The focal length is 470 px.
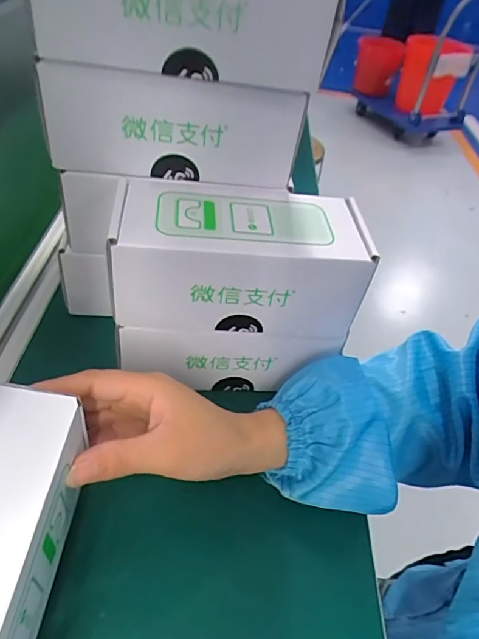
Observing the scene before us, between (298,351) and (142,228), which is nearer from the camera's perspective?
(142,228)

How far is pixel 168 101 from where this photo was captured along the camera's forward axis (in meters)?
0.318

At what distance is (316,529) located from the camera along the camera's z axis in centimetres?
33.5

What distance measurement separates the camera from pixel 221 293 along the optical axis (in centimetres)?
33.3

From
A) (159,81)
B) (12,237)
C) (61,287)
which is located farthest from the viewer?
(12,237)

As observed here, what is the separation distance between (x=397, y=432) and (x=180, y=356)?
177mm

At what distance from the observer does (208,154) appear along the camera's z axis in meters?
0.351

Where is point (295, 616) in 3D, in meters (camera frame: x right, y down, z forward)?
(0.036, 0.190, 0.298)

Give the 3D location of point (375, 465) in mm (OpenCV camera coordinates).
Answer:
(97, 104, 332)

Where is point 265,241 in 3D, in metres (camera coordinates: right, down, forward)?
(0.018, -0.054, 0.324)

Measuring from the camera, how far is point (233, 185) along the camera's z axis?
14.38 inches

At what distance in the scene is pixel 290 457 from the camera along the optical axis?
33.0 cm

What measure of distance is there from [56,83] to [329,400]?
0.281 meters

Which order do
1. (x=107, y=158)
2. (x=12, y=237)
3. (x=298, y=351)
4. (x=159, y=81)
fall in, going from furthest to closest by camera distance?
(x=12, y=237) > (x=298, y=351) > (x=107, y=158) > (x=159, y=81)

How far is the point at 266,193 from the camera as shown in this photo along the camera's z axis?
1.202 ft

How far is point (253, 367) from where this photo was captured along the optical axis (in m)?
0.395

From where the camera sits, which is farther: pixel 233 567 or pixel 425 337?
pixel 425 337

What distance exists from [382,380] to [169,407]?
0.556 ft

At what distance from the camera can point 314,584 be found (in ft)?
1.025

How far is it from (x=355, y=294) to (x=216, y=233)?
0.369 ft

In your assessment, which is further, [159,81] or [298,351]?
[298,351]

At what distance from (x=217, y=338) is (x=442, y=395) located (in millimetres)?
185

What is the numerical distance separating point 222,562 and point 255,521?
35 millimetres
